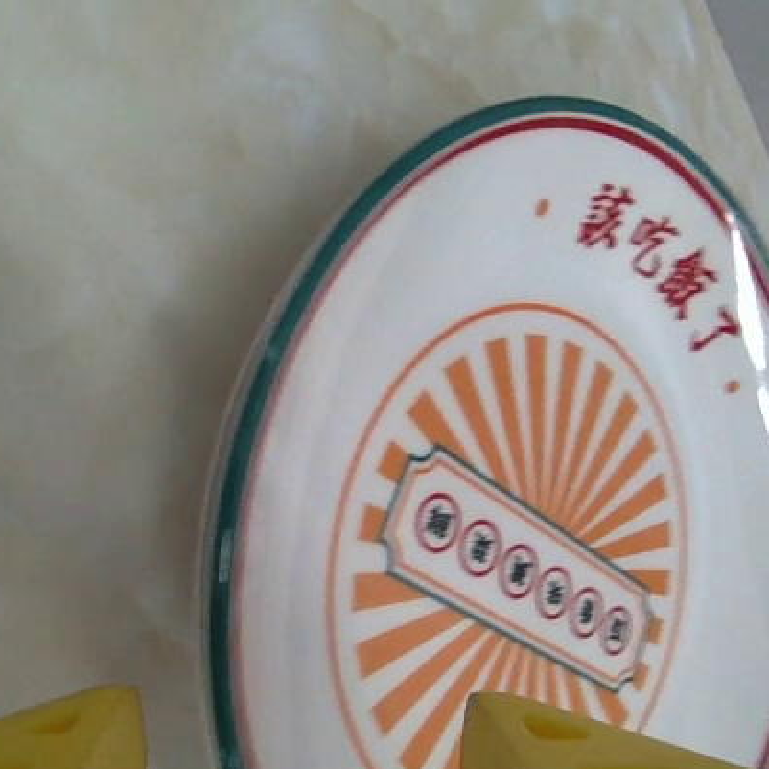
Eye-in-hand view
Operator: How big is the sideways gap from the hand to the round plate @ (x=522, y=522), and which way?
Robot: right 2.1 inches
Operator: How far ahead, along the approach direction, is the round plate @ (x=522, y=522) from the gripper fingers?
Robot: roughly 3.5 inches
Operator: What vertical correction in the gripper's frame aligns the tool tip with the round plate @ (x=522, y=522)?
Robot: down 0.9 inches
